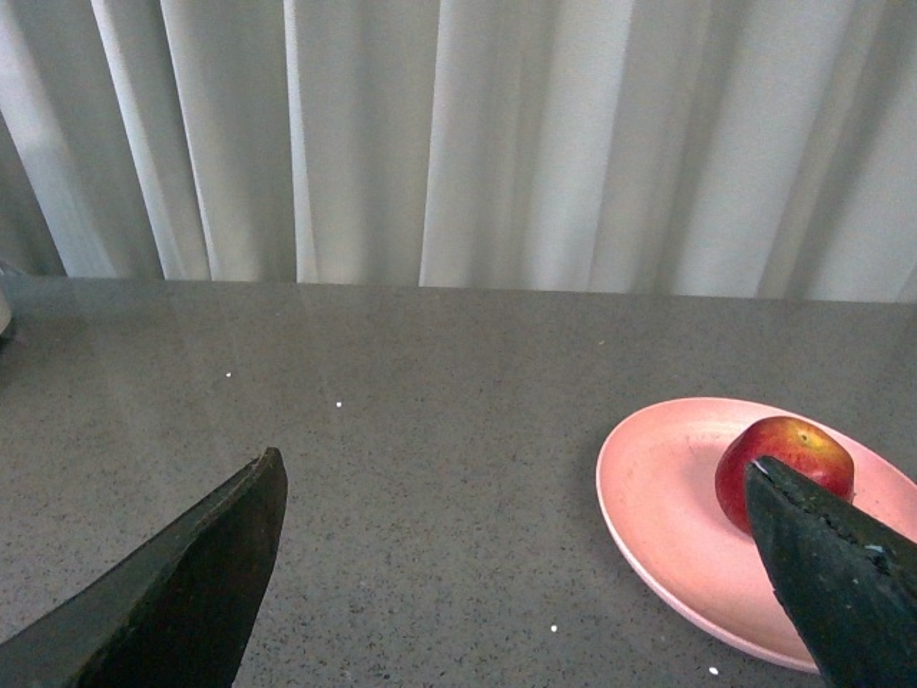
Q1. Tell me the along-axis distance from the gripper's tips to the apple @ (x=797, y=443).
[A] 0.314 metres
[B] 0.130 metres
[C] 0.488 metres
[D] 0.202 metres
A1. D

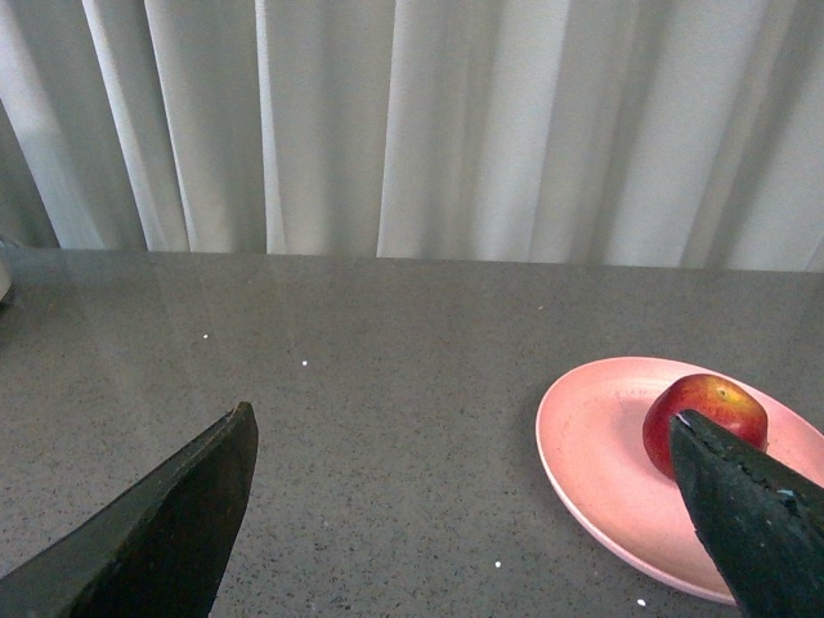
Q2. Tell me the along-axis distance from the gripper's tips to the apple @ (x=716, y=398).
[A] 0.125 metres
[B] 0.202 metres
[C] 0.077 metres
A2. B

